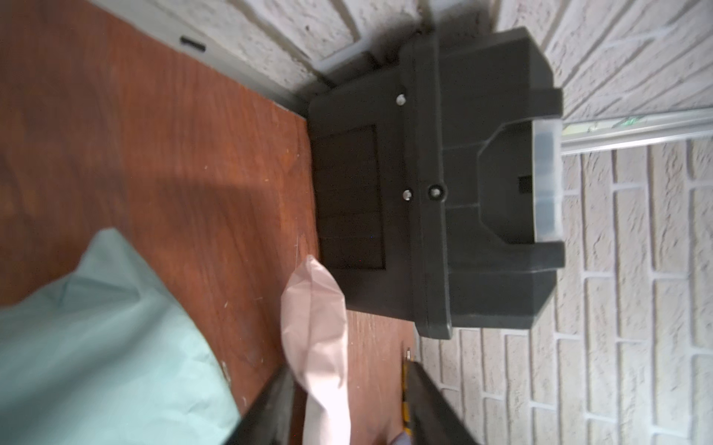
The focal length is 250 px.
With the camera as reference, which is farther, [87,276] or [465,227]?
[465,227]

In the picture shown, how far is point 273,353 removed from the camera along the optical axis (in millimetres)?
177

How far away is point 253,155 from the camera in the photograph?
0.167 meters

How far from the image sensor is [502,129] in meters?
0.160

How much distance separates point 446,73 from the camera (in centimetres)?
16.1

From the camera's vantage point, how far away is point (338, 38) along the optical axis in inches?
7.06

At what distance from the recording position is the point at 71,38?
3.66 inches

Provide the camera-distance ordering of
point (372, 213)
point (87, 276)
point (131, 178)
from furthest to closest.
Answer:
point (372, 213) > point (131, 178) > point (87, 276)

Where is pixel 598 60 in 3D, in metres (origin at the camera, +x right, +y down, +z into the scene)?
(0.259, -0.167, 0.263)

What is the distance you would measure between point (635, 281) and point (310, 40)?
0.645m

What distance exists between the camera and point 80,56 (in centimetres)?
9.5

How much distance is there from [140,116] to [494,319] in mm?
226

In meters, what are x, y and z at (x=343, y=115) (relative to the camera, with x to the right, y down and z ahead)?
(-0.006, -0.084, 0.197)

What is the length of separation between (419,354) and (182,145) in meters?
0.651

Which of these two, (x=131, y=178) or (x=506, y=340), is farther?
(x=506, y=340)

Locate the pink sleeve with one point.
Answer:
(314,327)

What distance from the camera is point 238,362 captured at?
15.1 cm

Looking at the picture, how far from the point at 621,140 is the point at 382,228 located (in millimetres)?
531
